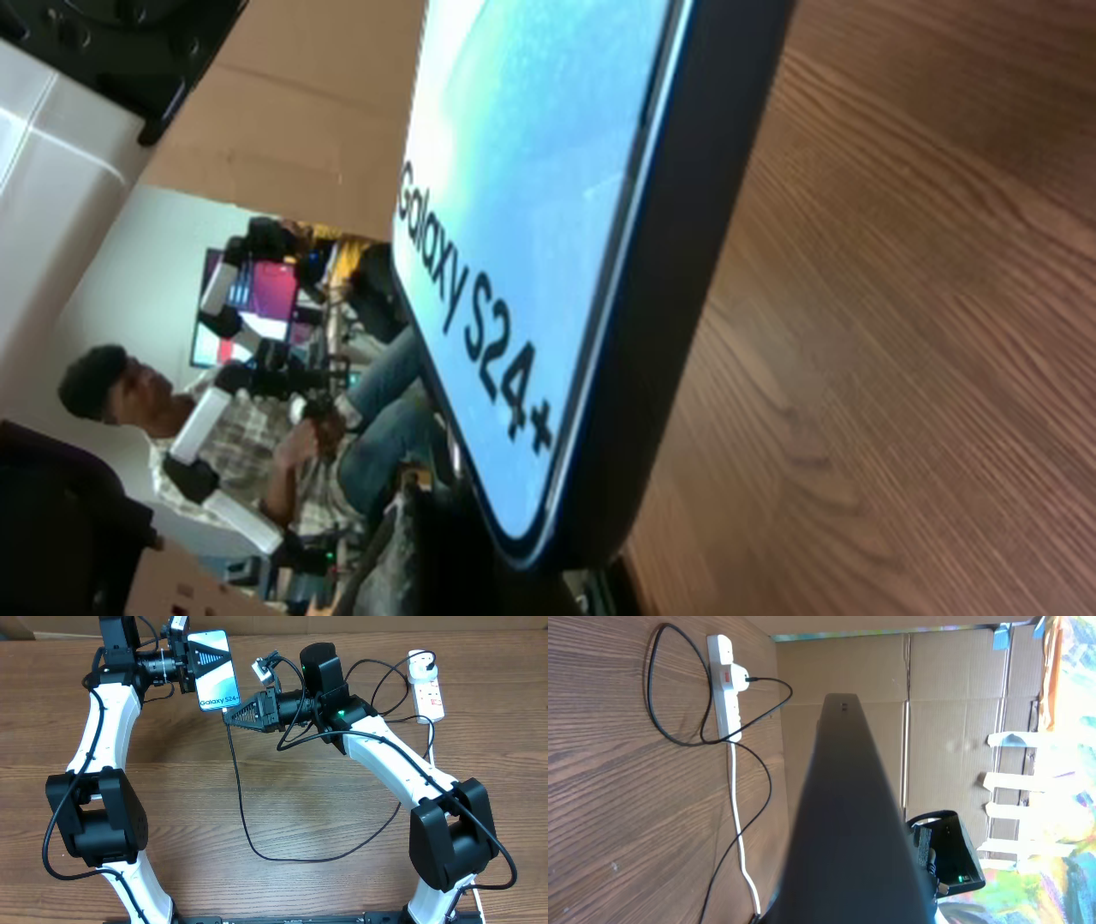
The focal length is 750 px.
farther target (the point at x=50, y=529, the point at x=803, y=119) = point at x=803, y=119
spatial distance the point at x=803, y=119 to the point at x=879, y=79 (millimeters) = 58
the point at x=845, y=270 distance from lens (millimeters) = 411
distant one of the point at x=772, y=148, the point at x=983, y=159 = point at x=772, y=148
